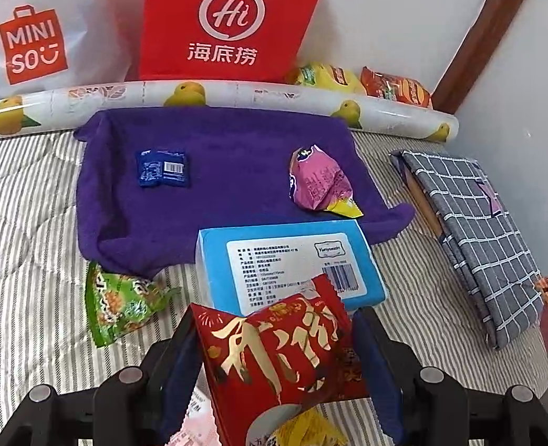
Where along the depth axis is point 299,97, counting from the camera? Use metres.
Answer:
Along the camera's viewing axis, point 299,97 is 0.439 m out.
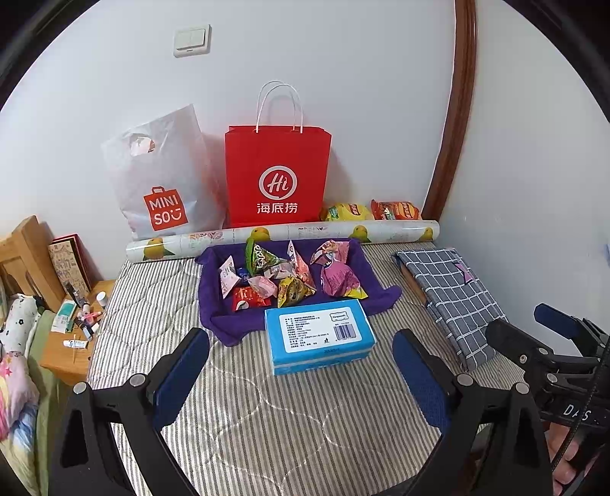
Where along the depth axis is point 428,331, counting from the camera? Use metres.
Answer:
Along the camera's viewing axis, point 428,331 is 0.412 m out.
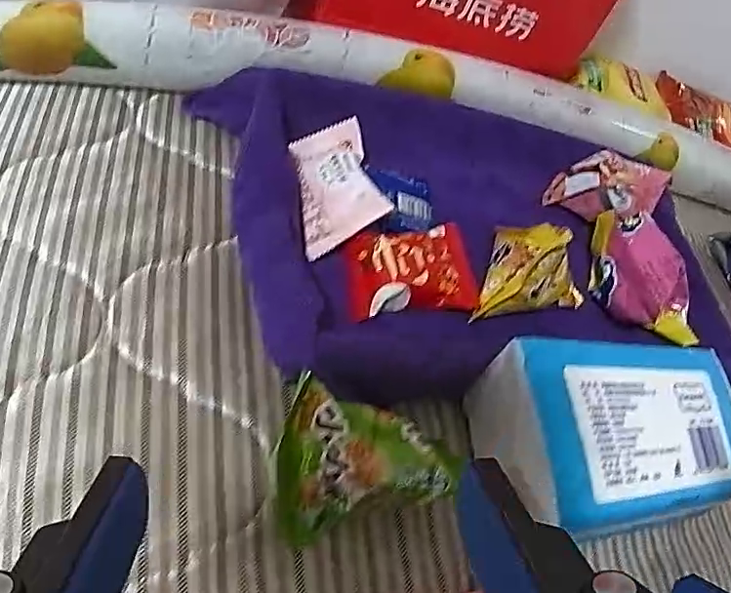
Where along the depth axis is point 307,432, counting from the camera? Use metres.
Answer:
Along the camera's viewing axis, point 307,432 is 0.225 m out.
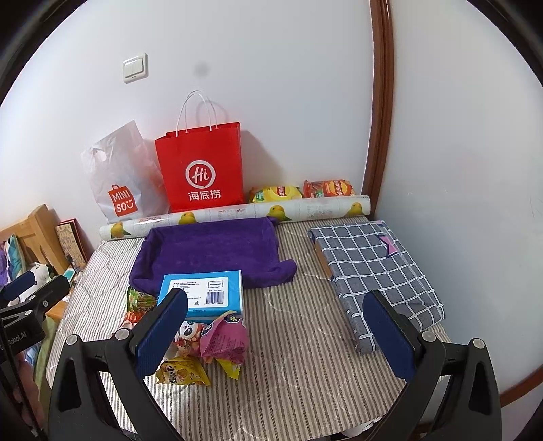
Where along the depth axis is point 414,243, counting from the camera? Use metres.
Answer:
Along the camera's viewing axis, point 414,243 is 0.557 m out.
